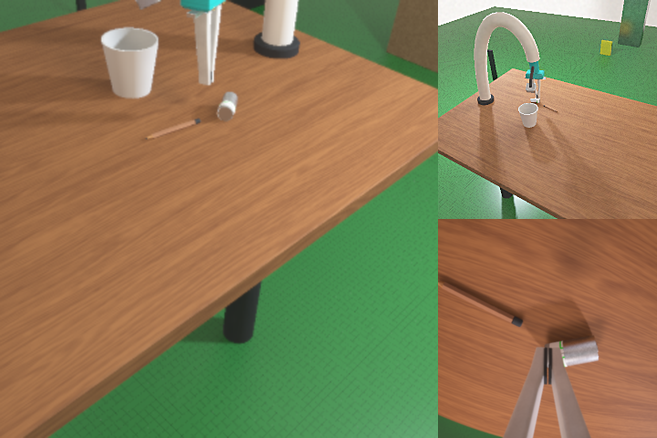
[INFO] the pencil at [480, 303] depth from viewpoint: 167mm.
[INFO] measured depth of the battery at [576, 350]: 172mm.
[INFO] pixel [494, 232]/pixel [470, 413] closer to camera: Pixel [494, 232].
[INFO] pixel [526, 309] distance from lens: 177mm.
